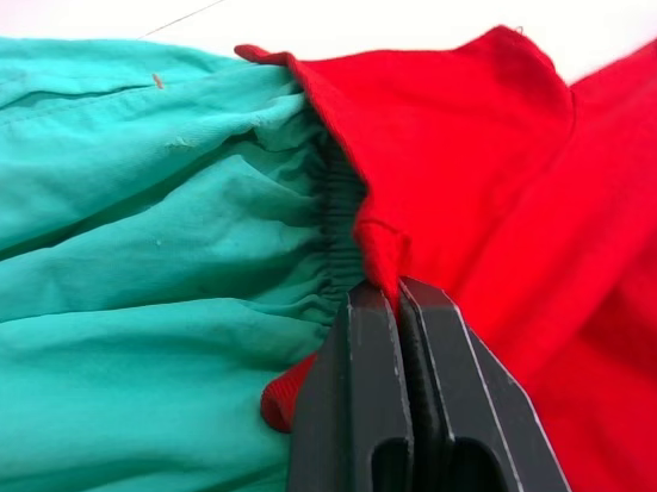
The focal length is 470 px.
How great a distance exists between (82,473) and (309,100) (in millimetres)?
112

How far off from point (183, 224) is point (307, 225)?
0.032m

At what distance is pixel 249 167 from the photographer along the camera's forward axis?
13.0 cm

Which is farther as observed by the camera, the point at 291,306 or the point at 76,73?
the point at 76,73

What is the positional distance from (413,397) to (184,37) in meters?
0.195

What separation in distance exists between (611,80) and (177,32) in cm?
19.4

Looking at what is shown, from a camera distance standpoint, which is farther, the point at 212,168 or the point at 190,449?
the point at 212,168

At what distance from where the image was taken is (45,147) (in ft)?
0.440

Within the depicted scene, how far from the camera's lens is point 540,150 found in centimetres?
16.3

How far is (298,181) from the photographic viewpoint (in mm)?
135

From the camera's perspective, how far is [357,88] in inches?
6.50

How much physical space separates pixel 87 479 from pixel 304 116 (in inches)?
4.22

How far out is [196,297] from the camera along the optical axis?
0.117m

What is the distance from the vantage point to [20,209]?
119mm

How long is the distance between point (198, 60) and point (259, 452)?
0.133 metres

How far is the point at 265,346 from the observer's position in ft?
0.350

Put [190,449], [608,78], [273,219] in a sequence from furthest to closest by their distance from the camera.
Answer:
[608,78]
[273,219]
[190,449]

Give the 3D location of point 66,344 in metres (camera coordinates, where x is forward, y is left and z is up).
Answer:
(0.099, 0.055, -0.021)

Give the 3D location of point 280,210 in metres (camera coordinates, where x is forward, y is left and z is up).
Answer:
(0.128, 0.013, 0.010)

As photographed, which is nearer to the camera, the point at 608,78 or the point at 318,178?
the point at 318,178

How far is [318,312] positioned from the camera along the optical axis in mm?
116

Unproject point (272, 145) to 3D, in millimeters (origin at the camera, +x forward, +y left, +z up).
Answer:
(137, 16, 29)

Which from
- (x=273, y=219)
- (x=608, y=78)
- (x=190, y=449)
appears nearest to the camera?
(x=190, y=449)
